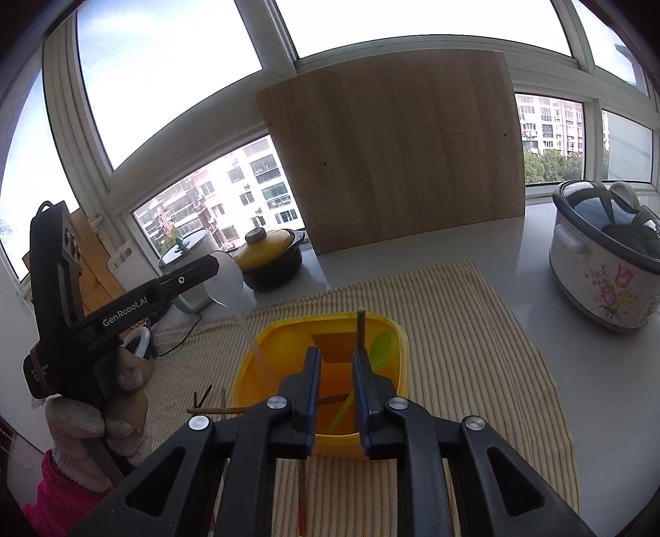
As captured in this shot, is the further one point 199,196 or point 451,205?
point 199,196

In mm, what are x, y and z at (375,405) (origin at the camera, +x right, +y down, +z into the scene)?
(14, 40, 79)

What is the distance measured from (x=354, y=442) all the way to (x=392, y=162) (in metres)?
0.51

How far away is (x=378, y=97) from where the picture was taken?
400 millimetres

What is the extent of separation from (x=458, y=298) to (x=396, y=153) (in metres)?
0.32

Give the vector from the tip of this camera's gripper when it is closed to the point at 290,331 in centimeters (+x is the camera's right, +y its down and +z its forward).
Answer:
(-4.5, 0.9, 12.8)

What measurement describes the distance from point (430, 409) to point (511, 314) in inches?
7.84

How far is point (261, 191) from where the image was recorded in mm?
642

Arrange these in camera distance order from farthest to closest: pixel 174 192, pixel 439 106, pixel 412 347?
1. pixel 174 192
2. pixel 439 106
3. pixel 412 347

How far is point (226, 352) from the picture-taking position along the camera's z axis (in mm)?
448

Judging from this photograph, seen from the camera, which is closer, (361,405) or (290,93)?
(361,405)

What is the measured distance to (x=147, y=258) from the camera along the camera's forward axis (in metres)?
0.74

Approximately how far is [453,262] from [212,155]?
0.61 metres

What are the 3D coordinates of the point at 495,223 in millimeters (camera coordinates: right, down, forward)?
(392, -156, 511)

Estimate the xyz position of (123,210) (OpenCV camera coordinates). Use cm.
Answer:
(-69.8, -25.6, 60.6)

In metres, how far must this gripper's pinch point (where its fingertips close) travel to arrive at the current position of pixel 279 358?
0.15

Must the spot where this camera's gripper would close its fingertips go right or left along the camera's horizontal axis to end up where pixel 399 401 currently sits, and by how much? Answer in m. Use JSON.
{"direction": "right", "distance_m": 0.022}

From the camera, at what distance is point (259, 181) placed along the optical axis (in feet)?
2.05

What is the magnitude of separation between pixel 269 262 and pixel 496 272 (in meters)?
0.45

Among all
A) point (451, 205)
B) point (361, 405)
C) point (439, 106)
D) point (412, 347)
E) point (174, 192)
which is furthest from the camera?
point (174, 192)

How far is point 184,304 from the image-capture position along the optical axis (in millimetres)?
544

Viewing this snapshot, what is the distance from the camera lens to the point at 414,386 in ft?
0.98

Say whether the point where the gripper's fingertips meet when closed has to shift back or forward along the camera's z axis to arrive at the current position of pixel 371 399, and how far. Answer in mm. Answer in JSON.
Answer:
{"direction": "back", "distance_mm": 47}

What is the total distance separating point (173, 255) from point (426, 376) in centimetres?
61.8

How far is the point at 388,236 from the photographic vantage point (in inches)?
23.07

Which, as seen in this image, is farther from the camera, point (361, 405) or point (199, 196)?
point (199, 196)

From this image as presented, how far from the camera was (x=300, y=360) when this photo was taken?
0.28 m
